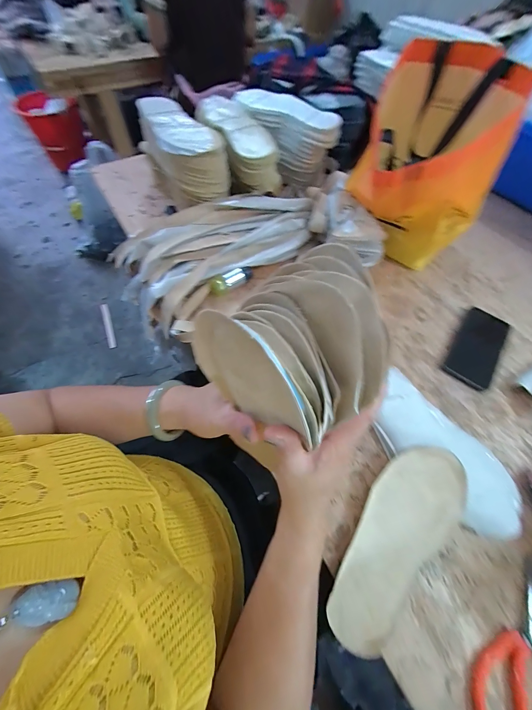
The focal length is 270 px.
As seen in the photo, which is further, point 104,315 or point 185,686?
point 104,315

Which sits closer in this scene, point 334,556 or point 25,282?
point 334,556

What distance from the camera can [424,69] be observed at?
1.509 ft

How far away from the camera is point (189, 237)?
1.632 ft

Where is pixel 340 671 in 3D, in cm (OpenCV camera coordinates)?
(19.3, 82.8, 74.5)

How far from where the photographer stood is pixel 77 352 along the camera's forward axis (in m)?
1.19

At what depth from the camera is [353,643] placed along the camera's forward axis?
297 millimetres

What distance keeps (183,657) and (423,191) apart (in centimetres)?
58.9

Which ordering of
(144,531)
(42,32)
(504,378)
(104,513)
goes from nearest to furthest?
(104,513) → (144,531) → (504,378) → (42,32)

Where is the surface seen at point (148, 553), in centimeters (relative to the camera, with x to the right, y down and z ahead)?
(-10.0, 16.6, 22.9)

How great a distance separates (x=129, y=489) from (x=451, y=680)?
15.37 inches

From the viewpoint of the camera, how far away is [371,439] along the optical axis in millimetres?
408

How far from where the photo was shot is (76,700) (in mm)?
141

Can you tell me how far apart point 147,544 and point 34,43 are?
6.618 ft

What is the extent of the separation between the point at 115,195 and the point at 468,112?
739 millimetres

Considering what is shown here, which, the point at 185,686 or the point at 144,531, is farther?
the point at 144,531

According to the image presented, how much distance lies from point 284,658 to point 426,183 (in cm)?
58.4

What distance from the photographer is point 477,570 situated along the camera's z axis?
13.76 inches

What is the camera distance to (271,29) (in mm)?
1445

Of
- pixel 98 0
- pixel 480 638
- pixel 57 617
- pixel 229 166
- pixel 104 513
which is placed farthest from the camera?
pixel 98 0

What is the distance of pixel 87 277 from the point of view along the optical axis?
1.40 m

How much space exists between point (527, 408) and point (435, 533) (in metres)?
0.28

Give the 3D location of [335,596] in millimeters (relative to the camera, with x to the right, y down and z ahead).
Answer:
(76, 269, 315)
